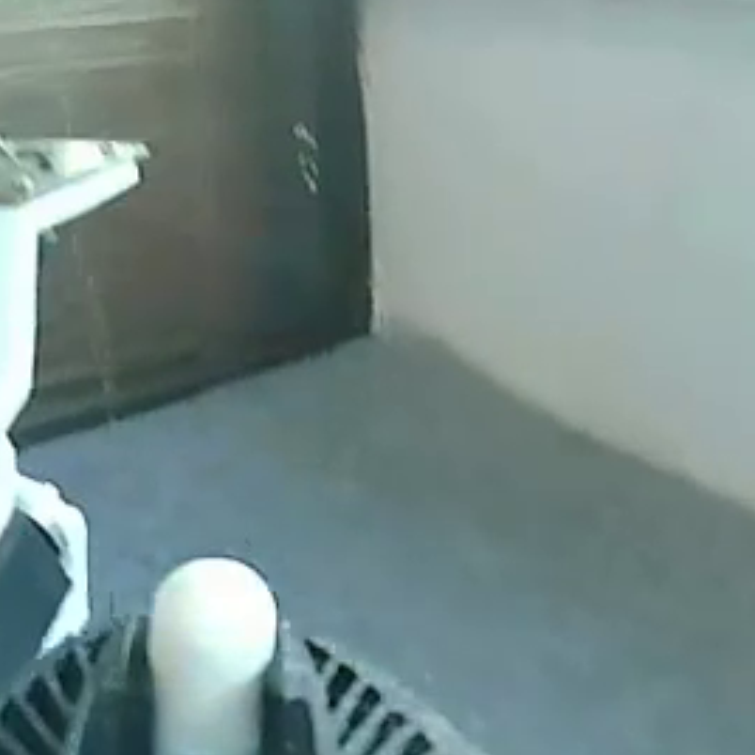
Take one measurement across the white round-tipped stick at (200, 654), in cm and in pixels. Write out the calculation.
Real size ≈ 1.2 cm
Opposite edges: (146, 648), (269, 663)
Size in pixels = √((269 − 146)² + (663 − 648)²) = 124 px
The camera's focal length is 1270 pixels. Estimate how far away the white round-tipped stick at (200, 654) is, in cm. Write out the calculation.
Depth = focal length × real size / size in pixels = 1270 × 1.2 / 124 = 12.3 cm
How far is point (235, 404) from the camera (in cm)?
79.4
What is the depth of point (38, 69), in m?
0.759
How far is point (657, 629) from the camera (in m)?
0.560
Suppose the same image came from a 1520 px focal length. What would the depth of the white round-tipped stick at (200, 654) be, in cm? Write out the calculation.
Depth = focal length × real size / size in pixels = 1520 × 1.2 / 124 = 14.7 cm
